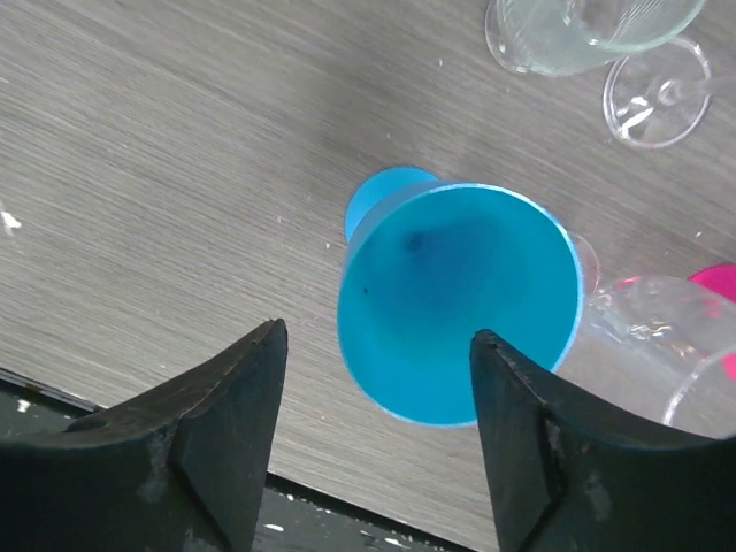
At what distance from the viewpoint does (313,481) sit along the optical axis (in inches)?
14.53

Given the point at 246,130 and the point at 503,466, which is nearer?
the point at 503,466

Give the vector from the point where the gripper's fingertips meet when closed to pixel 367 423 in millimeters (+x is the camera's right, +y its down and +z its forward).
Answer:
(-2, 89, 208)

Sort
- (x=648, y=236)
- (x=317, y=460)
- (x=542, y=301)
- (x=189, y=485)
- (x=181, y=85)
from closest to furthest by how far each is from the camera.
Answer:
(x=189, y=485) → (x=542, y=301) → (x=181, y=85) → (x=648, y=236) → (x=317, y=460)

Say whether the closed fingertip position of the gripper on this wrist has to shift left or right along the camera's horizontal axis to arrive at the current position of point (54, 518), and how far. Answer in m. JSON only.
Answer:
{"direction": "left", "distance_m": 0.034}

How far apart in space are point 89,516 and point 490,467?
0.089 meters

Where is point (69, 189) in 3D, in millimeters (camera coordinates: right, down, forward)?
(-183, -53, 310)

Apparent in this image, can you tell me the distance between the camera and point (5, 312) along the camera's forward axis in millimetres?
329

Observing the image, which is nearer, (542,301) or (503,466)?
(503,466)

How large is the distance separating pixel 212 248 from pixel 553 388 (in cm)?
26.8

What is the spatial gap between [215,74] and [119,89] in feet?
0.188

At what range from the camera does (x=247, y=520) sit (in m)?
0.111

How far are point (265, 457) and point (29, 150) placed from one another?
278 millimetres

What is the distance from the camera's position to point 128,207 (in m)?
0.314

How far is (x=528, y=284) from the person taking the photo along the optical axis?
0.188 m

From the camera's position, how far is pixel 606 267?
332 mm

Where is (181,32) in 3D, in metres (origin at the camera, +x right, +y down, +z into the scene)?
(-0.107, -0.140, 0.288)

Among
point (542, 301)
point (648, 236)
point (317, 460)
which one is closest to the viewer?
point (542, 301)

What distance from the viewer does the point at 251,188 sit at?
312mm

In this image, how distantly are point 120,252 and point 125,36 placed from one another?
0.128m

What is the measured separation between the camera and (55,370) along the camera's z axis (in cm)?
34.1

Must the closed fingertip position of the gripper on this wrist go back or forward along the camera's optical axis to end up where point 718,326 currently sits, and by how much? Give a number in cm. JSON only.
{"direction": "forward", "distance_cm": 2.1}

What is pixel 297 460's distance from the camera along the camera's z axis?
36.4 cm

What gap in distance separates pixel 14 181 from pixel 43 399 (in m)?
0.149

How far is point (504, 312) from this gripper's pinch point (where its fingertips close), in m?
0.071

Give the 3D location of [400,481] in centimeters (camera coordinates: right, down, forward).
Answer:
(2.5, 15.4, 37.2)

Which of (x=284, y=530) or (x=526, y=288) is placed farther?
(x=284, y=530)
